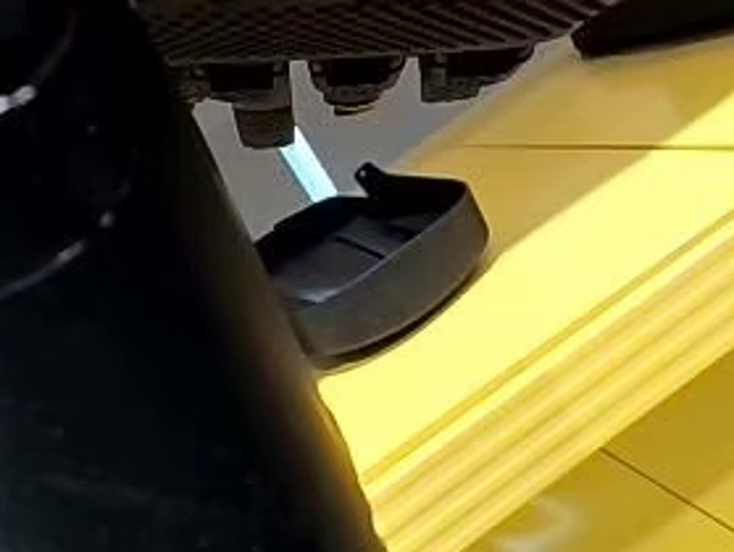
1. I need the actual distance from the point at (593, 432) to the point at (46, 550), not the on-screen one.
31 cm.
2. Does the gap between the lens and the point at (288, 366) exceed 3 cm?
Yes.
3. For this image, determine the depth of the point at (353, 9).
7 cm.
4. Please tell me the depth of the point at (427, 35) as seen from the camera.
8 cm.
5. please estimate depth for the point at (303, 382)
7 cm.
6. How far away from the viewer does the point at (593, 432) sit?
35 cm.
